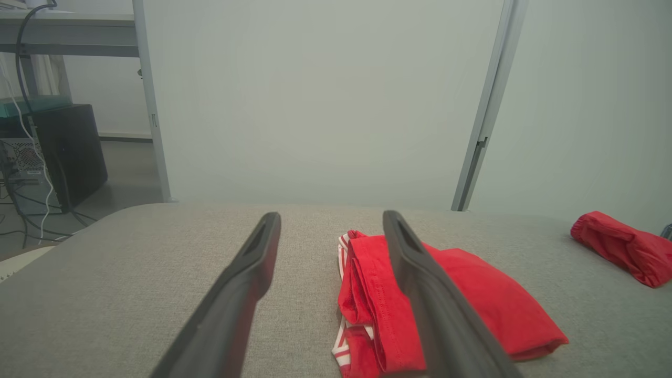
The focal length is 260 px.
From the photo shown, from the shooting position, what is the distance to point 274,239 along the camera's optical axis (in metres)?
0.089

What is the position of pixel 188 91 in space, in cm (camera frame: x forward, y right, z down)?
(69.7, -41.7, -30.0)

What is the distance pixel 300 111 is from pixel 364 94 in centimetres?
19.2

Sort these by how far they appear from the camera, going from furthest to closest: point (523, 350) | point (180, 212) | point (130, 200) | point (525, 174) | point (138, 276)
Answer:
point (130, 200) → point (525, 174) → point (180, 212) → point (138, 276) → point (523, 350)

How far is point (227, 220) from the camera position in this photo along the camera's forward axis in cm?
46.0

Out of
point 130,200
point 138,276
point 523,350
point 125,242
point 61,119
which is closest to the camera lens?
point 523,350

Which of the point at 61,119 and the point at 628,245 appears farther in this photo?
the point at 61,119

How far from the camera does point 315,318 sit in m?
0.276

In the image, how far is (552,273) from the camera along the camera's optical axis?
38.0cm

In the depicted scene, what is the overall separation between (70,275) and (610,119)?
4.685 feet

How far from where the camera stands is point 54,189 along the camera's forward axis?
1.042m

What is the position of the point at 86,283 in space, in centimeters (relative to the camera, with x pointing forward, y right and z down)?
(29.7, -30.8, 10.2)

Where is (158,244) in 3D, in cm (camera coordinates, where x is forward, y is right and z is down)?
(37.8, -27.1, 6.7)

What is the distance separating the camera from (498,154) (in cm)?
86.4

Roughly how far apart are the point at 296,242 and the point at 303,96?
0.490 metres

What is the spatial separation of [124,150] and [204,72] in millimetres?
2446

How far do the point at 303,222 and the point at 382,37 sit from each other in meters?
0.564

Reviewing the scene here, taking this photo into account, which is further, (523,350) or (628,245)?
(628,245)

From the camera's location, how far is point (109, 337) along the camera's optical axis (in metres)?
0.237

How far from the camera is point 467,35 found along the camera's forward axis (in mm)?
713

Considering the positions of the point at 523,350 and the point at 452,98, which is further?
the point at 452,98

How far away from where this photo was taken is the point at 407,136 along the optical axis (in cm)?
80.8
